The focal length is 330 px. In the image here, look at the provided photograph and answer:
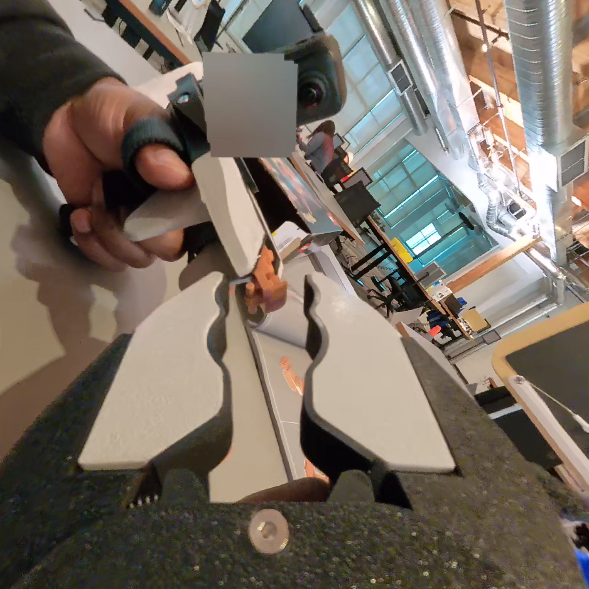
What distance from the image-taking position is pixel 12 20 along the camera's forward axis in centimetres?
17.9

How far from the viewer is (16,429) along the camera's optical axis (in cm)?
13.1

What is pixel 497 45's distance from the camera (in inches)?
174.48

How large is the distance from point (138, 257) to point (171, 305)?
4.49 inches

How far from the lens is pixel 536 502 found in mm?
61

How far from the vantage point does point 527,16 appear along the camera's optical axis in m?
2.77

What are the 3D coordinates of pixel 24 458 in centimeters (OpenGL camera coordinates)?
(-5.1, -3.1, -5.8)

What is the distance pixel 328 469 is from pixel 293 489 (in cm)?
12.6

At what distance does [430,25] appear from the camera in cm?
467.6

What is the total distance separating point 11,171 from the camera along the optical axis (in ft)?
0.69

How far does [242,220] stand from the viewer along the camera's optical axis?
0.14 metres

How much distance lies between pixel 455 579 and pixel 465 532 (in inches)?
0.40

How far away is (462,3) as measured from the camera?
4467mm

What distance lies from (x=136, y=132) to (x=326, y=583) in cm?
17.0

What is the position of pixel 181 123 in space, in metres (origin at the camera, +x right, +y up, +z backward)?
(-0.054, 0.080, -0.154)

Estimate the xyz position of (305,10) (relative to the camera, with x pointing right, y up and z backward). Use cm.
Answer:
(10.6, 396.5, -478.4)

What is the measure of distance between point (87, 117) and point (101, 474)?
193 mm

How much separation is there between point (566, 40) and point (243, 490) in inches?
160.67
